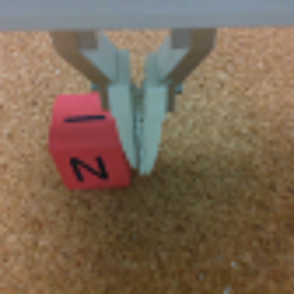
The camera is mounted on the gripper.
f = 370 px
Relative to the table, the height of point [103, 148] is 35mm.
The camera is 167mm above the table.
